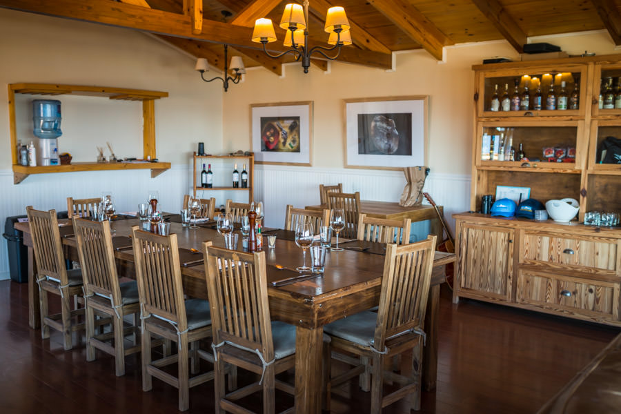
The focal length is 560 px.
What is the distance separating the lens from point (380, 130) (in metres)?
6.45

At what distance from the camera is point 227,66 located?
7.66 metres

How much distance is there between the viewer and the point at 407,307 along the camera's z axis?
9.72 ft

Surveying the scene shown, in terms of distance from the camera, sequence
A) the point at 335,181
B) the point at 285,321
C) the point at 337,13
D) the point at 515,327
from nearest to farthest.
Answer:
the point at 285,321 < the point at 337,13 < the point at 515,327 < the point at 335,181

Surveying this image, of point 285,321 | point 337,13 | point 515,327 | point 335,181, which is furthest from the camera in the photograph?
point 335,181

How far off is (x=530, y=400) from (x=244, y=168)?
5.29 meters

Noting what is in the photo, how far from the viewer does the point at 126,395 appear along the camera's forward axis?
3.31 meters

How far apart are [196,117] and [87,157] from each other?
1699mm

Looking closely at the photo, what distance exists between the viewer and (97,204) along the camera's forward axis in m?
4.60

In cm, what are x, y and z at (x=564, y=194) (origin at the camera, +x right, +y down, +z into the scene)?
(234, -11, 520)

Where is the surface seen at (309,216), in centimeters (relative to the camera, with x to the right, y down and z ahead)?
(-1, 7, 432)

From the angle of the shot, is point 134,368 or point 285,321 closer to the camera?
point 285,321

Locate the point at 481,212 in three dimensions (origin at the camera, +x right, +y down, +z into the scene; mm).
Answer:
(1625, 56, 5359)

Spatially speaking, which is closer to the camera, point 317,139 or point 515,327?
point 515,327

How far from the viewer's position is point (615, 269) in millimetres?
4402

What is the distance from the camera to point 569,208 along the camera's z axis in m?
4.76

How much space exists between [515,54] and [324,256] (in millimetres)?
3485

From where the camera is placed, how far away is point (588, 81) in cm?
459

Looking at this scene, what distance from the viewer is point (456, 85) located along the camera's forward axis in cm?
582

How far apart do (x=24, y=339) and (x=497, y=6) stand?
15.1ft

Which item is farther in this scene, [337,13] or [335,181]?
[335,181]

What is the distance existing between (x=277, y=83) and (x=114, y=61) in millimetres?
2057

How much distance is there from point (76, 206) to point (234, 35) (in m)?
2.15
